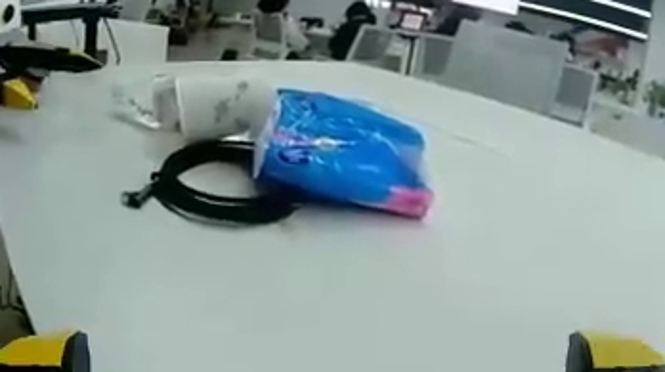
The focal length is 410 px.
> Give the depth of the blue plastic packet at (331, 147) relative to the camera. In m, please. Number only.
0.303
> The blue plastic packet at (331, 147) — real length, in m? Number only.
0.126
